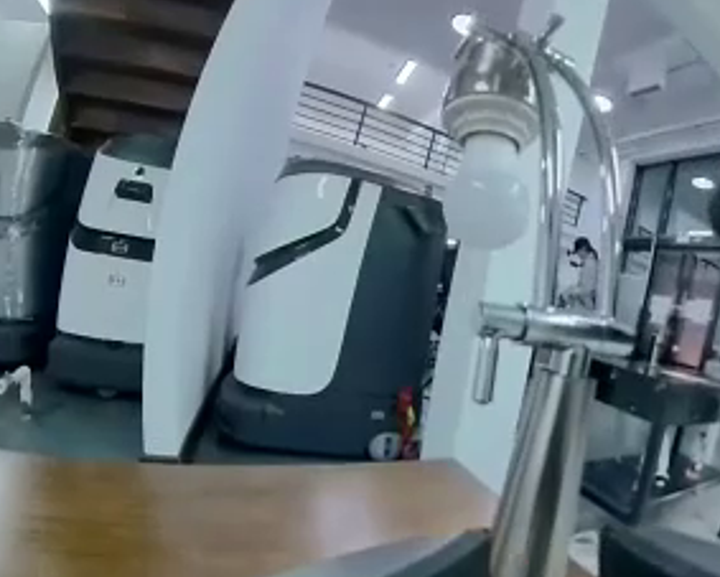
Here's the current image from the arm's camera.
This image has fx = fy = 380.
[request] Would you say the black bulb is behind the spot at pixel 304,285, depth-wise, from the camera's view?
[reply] I can't spot any black bulb.
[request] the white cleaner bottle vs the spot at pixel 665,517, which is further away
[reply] I'd need a view that shows the white cleaner bottle, and this one doesn't.
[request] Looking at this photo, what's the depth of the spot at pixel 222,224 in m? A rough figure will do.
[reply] Somewhere near 1.5 m.
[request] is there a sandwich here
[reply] no
